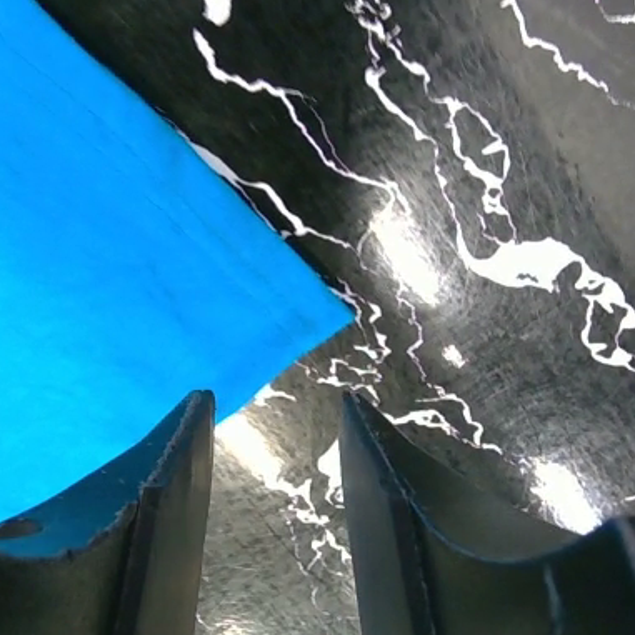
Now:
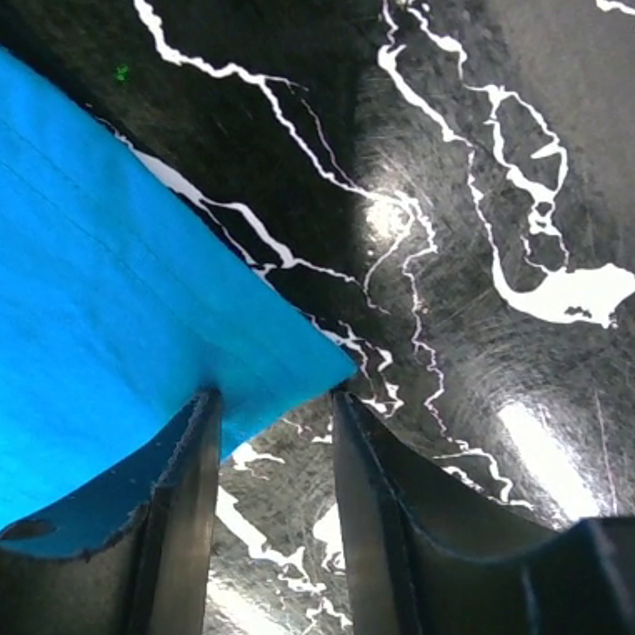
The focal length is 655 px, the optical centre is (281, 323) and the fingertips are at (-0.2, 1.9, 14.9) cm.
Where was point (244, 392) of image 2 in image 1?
[268, 338]
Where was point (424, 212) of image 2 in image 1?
[402, 193]
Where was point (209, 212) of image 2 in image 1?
[242, 190]
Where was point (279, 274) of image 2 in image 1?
[293, 239]
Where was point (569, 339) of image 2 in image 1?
[521, 300]
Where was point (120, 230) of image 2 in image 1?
[178, 202]
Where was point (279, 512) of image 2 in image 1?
[289, 445]
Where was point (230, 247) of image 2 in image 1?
[258, 217]
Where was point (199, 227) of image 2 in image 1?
[235, 201]
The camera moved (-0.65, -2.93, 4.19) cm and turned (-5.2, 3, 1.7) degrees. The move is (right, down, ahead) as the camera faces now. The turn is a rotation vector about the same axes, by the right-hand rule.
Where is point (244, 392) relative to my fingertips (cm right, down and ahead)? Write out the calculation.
In image 1: (268, 338)
Lens distortion: small
Corrected for the turn = (268, 338) rotated by (5.2, -3, -1.7) degrees = (233, 279)
Parallax in y = 279 − 392 = -113 px
Pixels from centre = 279 − 323 = -44 px
Depth = (focal length × move down − pixels from centre × move ahead) ÷ parallax = (655 × (-2.93) − (-44) × 4.19) ÷ (-113) = (-1919.15 − (-184.36)) ÷ (-113) = -1734.79 ÷ (-113) = 15.4 cm
Right of the camera = (x − centre x) × depth ÷ focal length = (244 − 281) × 15.4 ÷ 655 = -0.9 cm
Down from the camera = (y − centre y) × depth ÷ focal length = (392 − 323) × 15.4 ÷ 655 = 1.6 cm
From the fingertips = (right, down, depth) − fingertips = (-0.9, 1.6, 15.4) − (-0.2, 1.9, 14.9) = (-0.7, -0.3, 0.5) cm
Is that point where the fingertips would close? maybe
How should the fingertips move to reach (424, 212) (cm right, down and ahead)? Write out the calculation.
In image 1: (402, 193)
Lens distortion: small
Corrected for the turn = (402, 193) rotated by (5.2, -3, -1.7) degrees = (364, 128)
Parallax in y = 128 − 212 = -84 px
Pixels from centre = 128 − 323 = -195 px
Depth = (focal length × move down − pixels from centre × move ahead) ÷ parallax = (655 × (-2.93) − (-195) × 4.19) ÷ (-84) = (-1919.15 − (-817.05)) ÷ (-84) = -1102.1 ÷ (-84) = 13.1 cm
Right of the camera = (x − centre x) × depth ÷ focal length = (424 − 281) × 13.1 ÷ 655 = 2.9 cm
Down from the camera = (y − centre y) × depth ÷ focal length = (212 − 323) × 13.1 ÷ 655 = -2.2 cm
From the fingertips = (right, down, depth) − fingertips = (2.9, -2.2, 13.1) − (-0.2, 1.9, 14.9) = (3.1, -4.1, -1.8) cm
Is that point where the fingertips would close? no
